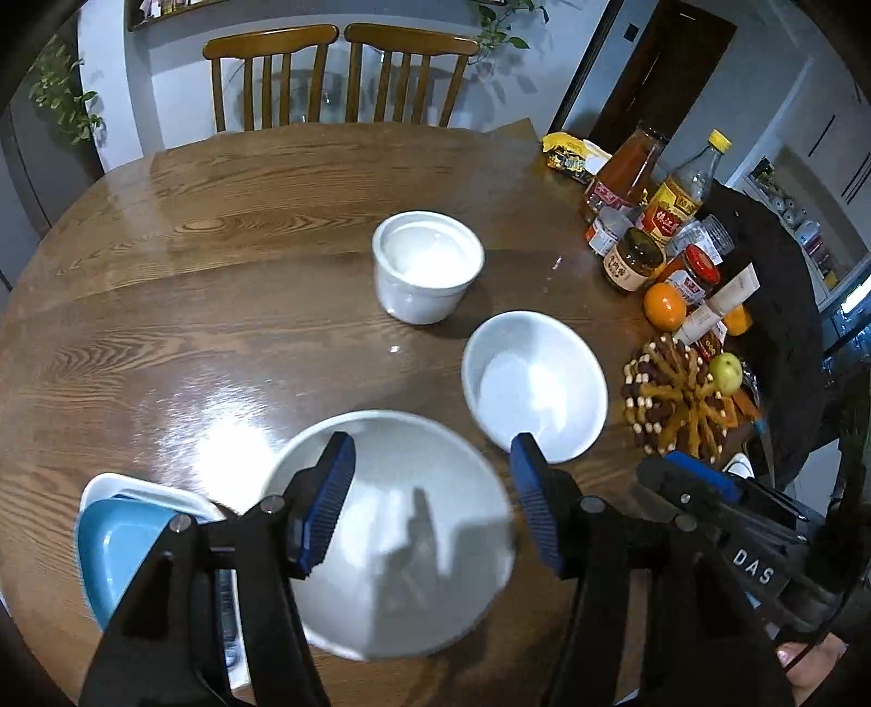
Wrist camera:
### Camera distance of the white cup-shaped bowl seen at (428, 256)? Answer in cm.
~27.1 centimetres

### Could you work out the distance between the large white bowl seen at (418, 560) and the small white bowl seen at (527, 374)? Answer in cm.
~17.0 centimetres

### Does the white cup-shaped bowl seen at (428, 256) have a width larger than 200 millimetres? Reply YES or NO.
NO

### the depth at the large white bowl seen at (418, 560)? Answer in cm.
~18.2 centimetres

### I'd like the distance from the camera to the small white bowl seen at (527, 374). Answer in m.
~0.274 metres

